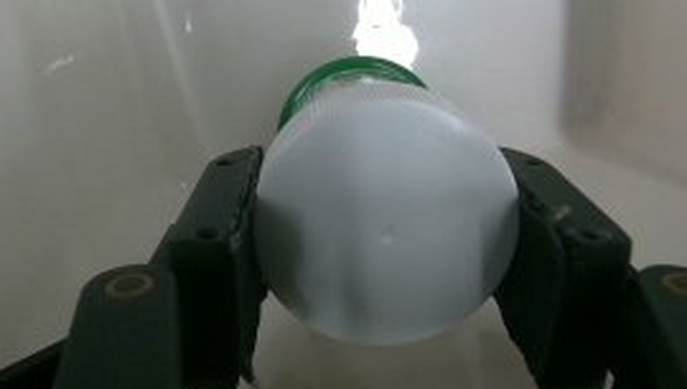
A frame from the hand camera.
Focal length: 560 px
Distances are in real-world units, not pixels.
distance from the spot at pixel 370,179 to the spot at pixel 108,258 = 5.2 inches.
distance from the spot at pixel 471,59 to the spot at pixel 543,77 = 1.0 inches.
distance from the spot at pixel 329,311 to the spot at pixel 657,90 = 5.9 inches.
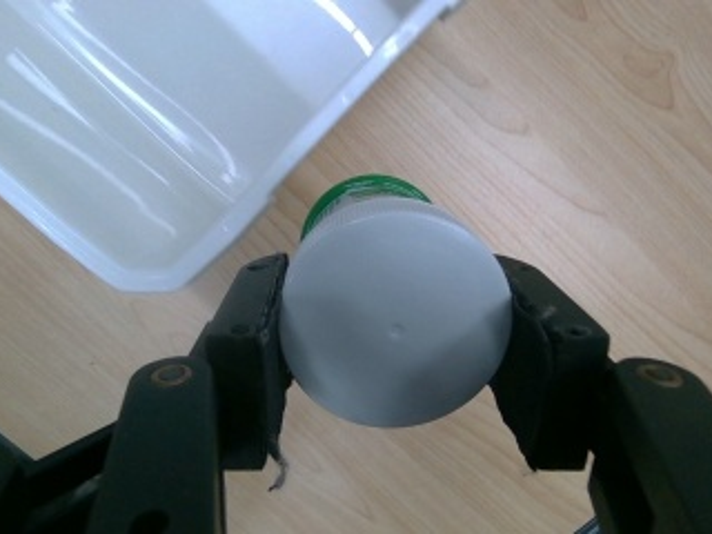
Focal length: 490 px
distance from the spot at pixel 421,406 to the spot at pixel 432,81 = 8.2 inches.
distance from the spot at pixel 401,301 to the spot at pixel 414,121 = 7.7 inches.
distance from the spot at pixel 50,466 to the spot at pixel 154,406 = 0.6 inches.
